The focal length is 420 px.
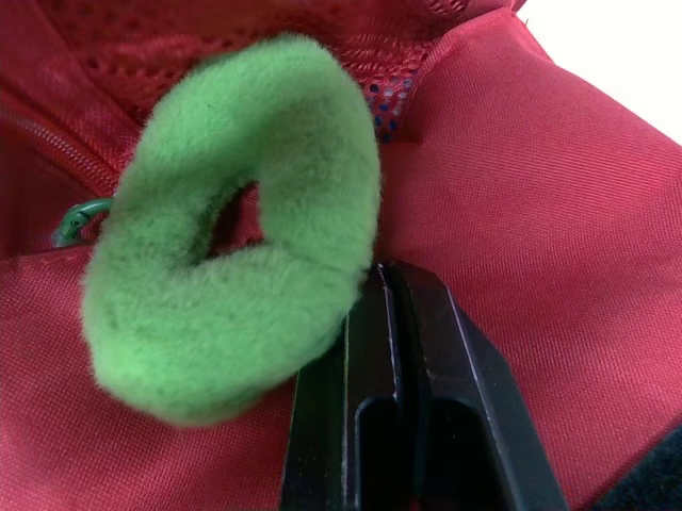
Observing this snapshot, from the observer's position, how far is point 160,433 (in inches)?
2.74

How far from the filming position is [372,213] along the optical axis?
68mm

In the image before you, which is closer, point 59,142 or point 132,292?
point 132,292

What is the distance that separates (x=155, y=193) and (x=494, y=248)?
6.9 centimetres

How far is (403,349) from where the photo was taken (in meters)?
0.064

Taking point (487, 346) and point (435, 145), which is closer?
point (487, 346)

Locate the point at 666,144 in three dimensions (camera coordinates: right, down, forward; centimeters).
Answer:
(7.1, -2.5, 9.1)

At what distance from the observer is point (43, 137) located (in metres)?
0.083

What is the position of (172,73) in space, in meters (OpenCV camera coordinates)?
(-0.034, -0.036, 0.081)

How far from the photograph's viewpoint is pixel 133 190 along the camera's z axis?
68 millimetres

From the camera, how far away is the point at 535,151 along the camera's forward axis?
0.316 feet

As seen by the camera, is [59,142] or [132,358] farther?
[59,142]

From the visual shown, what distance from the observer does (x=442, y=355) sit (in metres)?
0.061

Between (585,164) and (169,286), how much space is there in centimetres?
9.0

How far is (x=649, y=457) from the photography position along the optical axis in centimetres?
6.8

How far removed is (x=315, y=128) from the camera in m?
0.066

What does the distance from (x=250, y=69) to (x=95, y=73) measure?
0.113 ft

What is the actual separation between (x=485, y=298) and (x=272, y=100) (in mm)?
57

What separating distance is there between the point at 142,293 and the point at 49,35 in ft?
0.163

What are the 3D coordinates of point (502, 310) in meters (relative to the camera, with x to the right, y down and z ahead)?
(0.033, 0.011, 0.085)

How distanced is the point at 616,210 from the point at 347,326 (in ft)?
0.223
